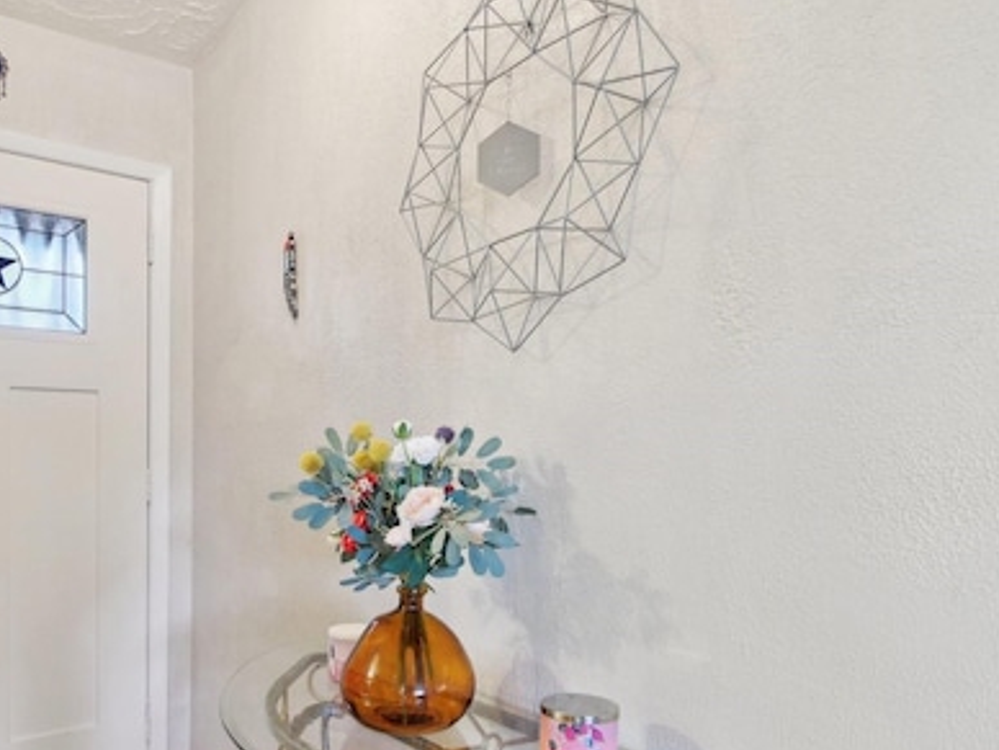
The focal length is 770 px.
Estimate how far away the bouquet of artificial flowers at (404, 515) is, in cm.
108.9
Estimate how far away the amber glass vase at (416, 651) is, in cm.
113.0
